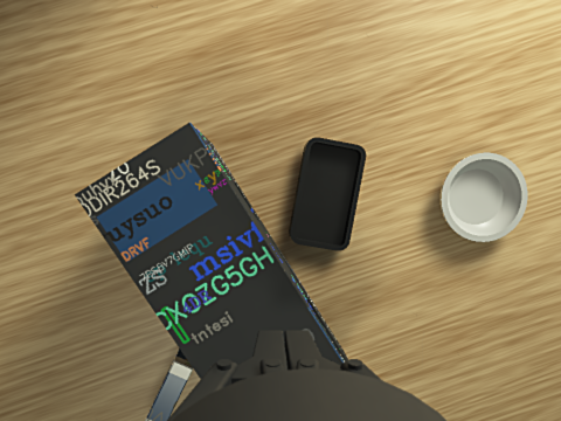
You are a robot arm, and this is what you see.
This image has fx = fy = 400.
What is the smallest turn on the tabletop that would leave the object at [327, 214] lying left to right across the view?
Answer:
~80 deg
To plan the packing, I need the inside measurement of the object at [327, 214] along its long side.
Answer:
~7.3 centimetres
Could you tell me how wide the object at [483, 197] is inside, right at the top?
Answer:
~5.8 centimetres
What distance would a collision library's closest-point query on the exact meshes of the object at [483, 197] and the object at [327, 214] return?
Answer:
~6.0 centimetres
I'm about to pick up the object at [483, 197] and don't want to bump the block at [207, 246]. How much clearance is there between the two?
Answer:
~11.8 centimetres
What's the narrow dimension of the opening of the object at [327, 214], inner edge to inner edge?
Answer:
~3.8 centimetres
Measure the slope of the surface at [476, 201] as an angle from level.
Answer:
~0 deg
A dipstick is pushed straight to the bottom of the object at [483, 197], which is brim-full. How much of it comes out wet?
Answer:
~1.1 centimetres
